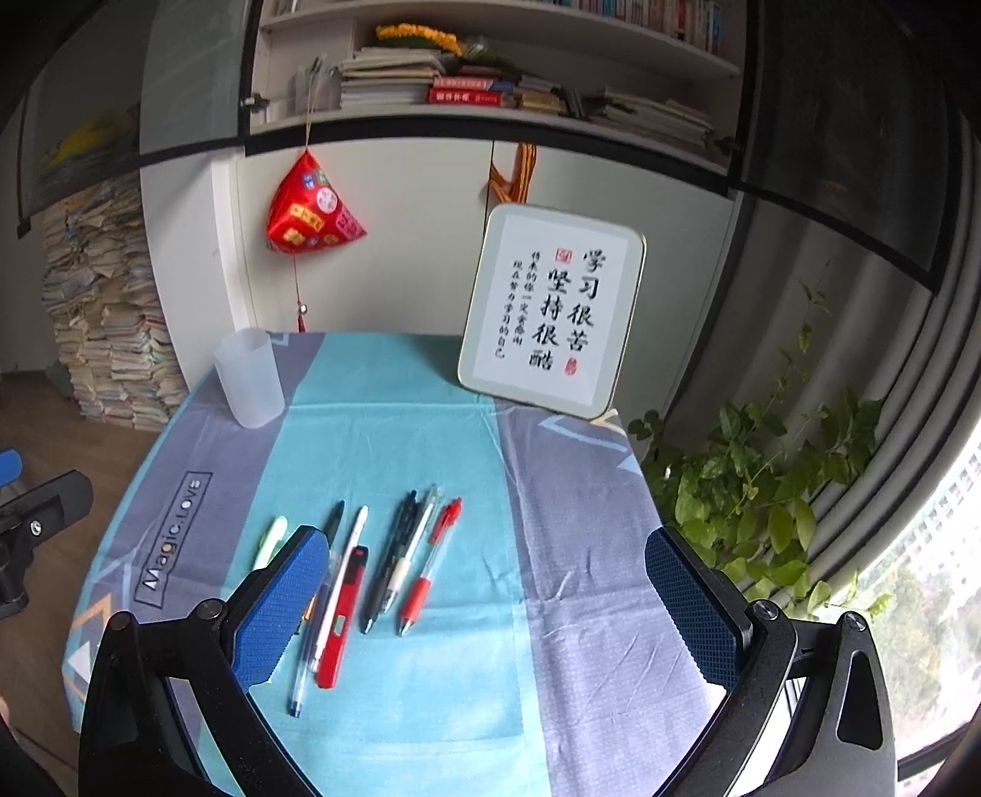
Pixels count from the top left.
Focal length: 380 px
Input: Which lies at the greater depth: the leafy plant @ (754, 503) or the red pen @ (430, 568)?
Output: the leafy plant
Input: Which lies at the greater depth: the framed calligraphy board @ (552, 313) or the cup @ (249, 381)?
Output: the framed calligraphy board
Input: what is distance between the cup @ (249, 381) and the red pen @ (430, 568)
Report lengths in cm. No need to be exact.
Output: 28 centimetres
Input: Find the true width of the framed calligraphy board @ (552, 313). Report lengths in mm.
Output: 195 millimetres
